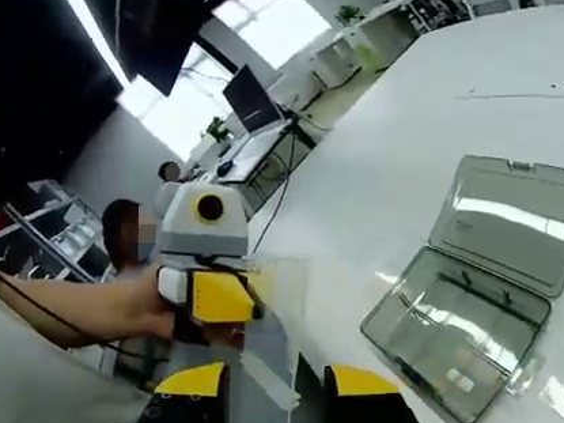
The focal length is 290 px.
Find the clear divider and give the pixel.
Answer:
[271,386]

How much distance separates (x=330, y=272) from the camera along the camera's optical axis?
1.466ft

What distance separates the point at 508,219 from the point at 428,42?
3.350 feet

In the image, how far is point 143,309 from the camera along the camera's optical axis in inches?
10.11

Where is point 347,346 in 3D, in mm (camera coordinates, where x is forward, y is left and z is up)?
(321, -83, -165)

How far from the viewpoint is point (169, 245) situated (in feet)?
0.75

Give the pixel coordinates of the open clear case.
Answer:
(483,279)

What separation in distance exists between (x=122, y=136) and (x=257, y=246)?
13.041 feet

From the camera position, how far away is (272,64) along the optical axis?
429.2 cm

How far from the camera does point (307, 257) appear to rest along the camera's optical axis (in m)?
0.52

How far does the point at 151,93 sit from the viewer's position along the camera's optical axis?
3.71 meters

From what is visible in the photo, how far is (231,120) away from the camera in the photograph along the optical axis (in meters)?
2.98

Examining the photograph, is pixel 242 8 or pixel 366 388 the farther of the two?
pixel 242 8

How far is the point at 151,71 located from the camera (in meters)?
0.99

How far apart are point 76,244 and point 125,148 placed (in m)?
2.35

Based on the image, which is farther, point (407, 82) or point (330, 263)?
point (407, 82)

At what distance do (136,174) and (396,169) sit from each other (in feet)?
13.56

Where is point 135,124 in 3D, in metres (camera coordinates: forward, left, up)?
(3.732, 2.154, 1.347)
